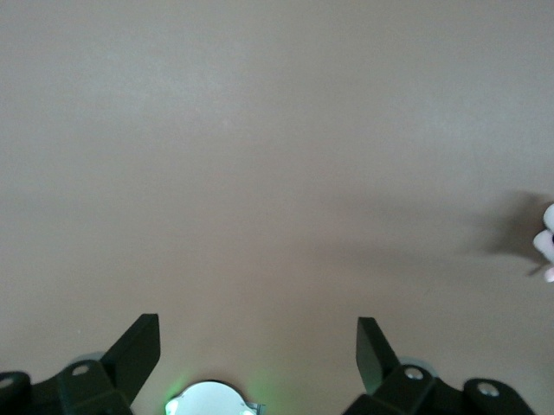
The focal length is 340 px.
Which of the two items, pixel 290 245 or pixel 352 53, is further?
pixel 290 245

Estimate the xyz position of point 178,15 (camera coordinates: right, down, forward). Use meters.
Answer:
(-0.158, -0.307, 0.520)

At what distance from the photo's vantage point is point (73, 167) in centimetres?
57.6

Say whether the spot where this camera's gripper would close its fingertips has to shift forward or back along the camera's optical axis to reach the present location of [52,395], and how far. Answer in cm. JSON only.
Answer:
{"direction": "back", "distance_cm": 6.4}

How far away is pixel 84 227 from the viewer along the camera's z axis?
1.966 feet

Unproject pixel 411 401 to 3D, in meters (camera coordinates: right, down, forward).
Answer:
(0.037, 0.053, 0.093)

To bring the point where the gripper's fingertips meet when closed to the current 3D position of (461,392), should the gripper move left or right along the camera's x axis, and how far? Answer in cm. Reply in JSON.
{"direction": "right", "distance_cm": 6.8}

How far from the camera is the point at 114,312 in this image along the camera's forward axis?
634 millimetres

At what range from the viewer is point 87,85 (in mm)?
546

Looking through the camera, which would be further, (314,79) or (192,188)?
(192,188)

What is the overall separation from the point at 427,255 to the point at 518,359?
28.0 centimetres

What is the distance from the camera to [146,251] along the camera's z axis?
0.606 metres

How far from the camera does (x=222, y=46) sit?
528 mm

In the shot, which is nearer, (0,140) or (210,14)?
(210,14)

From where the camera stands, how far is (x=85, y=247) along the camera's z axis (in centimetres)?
60.7

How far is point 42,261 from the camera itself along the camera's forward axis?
2.020ft

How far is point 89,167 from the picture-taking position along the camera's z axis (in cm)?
57.6

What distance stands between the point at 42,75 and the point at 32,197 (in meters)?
0.209

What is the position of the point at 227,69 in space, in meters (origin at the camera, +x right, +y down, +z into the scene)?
(-0.084, -0.227, 0.536)

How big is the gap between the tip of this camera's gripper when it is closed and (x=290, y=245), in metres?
0.432

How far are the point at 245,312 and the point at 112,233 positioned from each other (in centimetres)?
28.2

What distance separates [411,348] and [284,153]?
0.438 meters

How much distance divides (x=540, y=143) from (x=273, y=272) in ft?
1.627

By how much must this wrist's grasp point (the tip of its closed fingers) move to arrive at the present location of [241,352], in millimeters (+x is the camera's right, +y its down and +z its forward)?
(-62, 210, 480)

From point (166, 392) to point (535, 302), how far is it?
72.4cm
